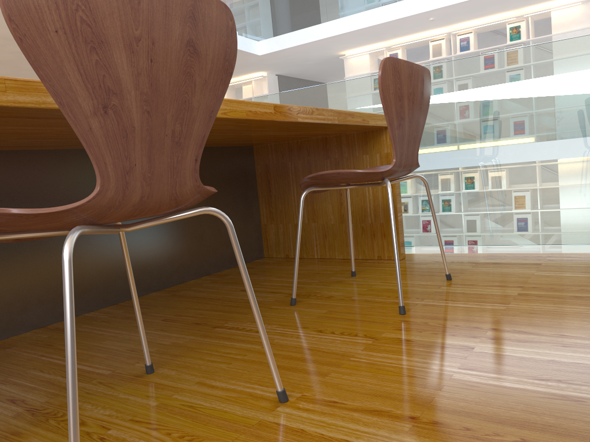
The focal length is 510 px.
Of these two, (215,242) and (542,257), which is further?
(215,242)

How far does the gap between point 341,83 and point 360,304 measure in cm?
118

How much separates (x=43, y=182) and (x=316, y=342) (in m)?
1.03

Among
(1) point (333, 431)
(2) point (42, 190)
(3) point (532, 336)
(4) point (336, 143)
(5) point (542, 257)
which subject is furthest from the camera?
(4) point (336, 143)

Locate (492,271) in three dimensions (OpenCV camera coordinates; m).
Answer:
(0.69, 0.18, 1.79)

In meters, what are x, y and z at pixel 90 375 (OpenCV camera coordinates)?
(-0.46, 0.35, 1.14)

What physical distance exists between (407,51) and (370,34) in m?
3.04

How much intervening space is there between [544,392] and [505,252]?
6230 mm

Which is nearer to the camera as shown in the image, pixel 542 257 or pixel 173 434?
pixel 173 434

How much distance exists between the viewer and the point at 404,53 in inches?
326

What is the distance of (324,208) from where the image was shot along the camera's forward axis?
232cm

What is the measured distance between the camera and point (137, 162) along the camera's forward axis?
2.32ft

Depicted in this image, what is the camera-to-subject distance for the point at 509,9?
274 inches

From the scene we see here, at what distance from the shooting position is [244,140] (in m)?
2.09

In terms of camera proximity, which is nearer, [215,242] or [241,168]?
[215,242]

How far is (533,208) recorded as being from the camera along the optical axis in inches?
78.5

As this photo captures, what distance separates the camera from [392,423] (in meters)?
0.81

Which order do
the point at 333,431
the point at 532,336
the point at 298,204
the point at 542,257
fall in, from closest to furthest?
1. the point at 333,431
2. the point at 532,336
3. the point at 542,257
4. the point at 298,204

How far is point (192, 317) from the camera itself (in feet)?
5.10

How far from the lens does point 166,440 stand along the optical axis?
0.82 m

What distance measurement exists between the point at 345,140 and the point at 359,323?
1.08 m

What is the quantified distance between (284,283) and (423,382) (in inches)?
39.7

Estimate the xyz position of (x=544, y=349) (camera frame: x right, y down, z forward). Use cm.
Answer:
(51, 26, 105)
